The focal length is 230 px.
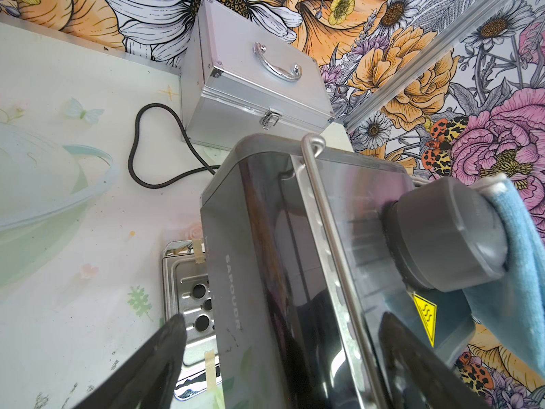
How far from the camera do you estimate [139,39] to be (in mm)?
431

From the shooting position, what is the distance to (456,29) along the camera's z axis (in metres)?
0.578

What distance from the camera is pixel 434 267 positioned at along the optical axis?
14.4 centimetres

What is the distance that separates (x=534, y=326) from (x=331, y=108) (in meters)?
0.413

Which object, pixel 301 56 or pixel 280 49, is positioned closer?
pixel 280 49

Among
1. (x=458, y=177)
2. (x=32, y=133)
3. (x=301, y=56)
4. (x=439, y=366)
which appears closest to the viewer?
(x=439, y=366)

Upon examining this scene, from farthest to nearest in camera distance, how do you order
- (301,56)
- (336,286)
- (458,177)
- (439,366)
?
(458,177) > (301,56) > (336,286) > (439,366)

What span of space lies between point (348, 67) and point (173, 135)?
1.682 ft

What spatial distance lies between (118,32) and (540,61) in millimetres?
872

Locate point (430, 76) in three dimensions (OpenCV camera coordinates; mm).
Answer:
(471, -358, 646)

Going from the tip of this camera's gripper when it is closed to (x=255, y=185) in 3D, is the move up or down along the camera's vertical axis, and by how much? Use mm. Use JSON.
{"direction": "up", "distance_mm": 58}

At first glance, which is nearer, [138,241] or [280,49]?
[138,241]

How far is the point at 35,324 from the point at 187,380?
163mm

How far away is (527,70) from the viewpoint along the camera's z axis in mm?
485

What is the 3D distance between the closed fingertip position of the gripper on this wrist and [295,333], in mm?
9

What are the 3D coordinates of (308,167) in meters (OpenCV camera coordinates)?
(0.021, -0.020, 0.128)

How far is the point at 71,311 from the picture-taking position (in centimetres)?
26.7

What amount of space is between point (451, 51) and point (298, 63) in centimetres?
49.9

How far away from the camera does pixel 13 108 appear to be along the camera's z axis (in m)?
0.314

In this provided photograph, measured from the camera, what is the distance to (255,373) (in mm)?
116

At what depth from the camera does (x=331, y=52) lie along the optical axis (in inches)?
22.74

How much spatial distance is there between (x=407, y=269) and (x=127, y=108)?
0.457m

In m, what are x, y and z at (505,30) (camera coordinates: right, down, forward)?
(0.567, -0.395, 0.513)

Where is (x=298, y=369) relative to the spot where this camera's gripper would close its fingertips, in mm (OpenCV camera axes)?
(6, 17, 1)

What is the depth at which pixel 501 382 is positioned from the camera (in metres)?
0.538

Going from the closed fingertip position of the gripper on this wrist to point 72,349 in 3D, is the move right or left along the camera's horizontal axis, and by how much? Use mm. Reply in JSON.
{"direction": "left", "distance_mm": 214}

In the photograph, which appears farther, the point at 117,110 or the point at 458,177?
the point at 458,177
